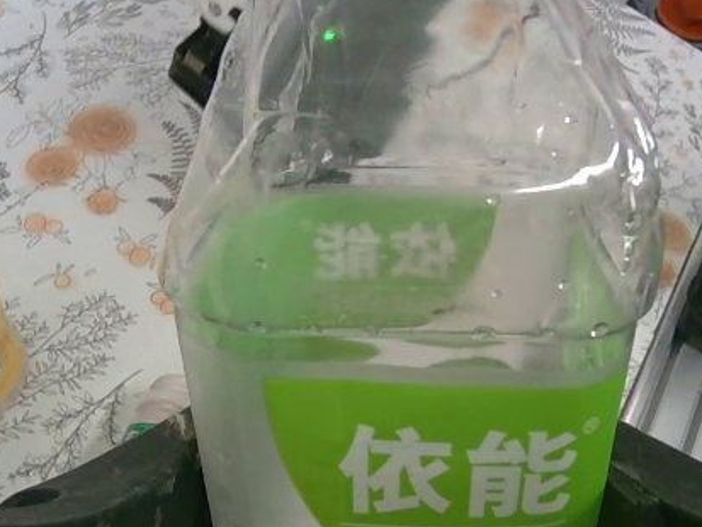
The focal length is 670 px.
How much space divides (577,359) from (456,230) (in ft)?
0.060

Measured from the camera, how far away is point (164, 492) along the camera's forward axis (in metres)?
0.077

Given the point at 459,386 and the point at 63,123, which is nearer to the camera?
the point at 459,386

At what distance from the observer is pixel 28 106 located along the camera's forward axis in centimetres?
43.5

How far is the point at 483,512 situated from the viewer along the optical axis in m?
0.073

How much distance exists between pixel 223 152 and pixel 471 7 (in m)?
0.031

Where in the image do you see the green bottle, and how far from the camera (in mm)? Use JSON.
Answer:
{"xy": [418, 306], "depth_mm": 66}

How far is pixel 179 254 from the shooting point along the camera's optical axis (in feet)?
0.246

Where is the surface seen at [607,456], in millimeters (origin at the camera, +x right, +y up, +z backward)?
(31, -23, -78)

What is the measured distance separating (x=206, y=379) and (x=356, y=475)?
20 mm

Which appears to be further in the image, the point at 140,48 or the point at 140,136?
the point at 140,48

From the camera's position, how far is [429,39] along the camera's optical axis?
71 mm

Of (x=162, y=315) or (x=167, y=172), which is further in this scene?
(x=167, y=172)

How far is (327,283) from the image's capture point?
0.220 ft

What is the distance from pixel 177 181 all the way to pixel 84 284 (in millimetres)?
90

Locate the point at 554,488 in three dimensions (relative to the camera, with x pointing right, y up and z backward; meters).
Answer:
(0.023, -0.025, -0.073)

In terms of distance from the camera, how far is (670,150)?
55.0cm

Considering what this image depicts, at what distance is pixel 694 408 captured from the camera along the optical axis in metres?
0.417
